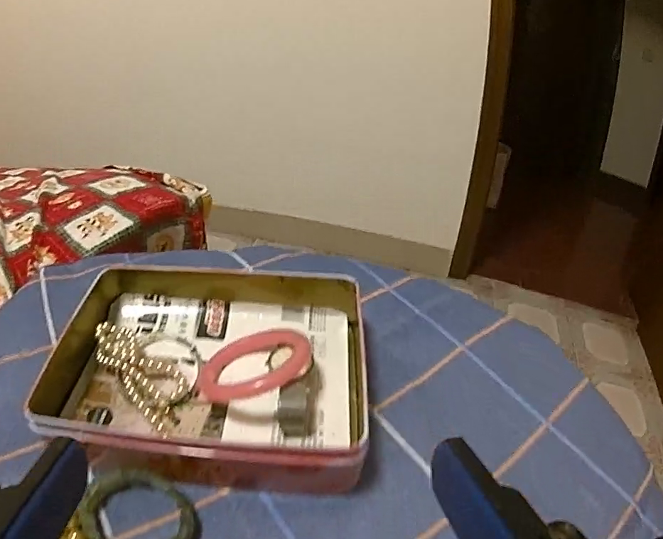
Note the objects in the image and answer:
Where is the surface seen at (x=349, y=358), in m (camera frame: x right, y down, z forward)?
(0.014, 0.064, 0.313)

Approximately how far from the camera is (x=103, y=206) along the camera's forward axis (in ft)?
1.709

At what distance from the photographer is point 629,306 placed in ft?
4.947

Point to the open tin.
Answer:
(357, 348)

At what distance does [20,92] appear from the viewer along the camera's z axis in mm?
1495

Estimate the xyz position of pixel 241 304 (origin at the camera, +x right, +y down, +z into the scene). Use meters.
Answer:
(-0.071, 0.028, 0.340)

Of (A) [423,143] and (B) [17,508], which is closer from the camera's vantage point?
(B) [17,508]

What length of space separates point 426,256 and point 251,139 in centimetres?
72.5

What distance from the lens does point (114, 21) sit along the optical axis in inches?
50.07

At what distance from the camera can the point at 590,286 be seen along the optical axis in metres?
1.595

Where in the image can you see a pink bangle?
[258, 365]

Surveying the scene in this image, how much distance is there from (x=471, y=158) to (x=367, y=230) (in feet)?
1.469

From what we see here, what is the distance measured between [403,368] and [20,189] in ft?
2.196

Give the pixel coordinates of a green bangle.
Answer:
[141, 525]

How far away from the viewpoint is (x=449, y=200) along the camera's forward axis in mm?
1396

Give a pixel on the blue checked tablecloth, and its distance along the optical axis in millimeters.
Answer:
(446, 390), 294 millimeters

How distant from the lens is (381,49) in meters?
1.180

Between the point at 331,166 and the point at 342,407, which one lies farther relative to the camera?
the point at 331,166

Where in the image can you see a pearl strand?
(137, 376)

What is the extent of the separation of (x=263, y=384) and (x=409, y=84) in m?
1.193

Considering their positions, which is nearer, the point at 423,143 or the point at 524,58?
the point at 423,143

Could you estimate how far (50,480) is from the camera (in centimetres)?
7.2
